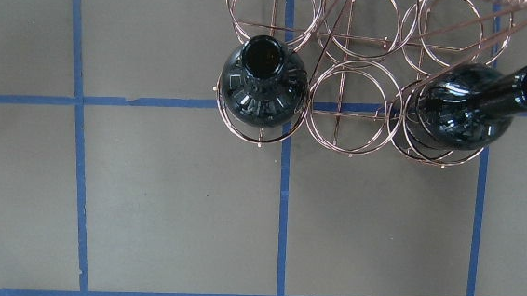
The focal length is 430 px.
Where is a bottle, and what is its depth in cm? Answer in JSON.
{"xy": [264, 75], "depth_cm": 25.3}
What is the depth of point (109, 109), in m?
0.504
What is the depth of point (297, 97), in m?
0.339
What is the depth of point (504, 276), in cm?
53.6
